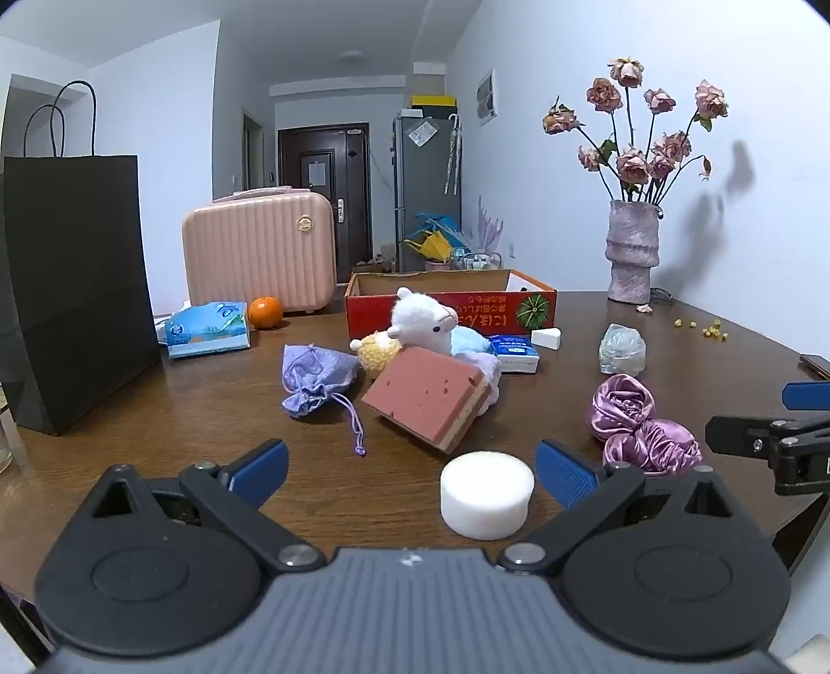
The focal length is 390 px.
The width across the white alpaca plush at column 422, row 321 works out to 2.3 inches.
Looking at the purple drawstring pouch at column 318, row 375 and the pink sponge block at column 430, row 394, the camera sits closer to the pink sponge block.
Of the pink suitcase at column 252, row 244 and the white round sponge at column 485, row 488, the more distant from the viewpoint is the pink suitcase.
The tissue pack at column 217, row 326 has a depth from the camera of 20.8 inches.
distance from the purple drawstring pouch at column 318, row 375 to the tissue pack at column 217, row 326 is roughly 9.6 inches
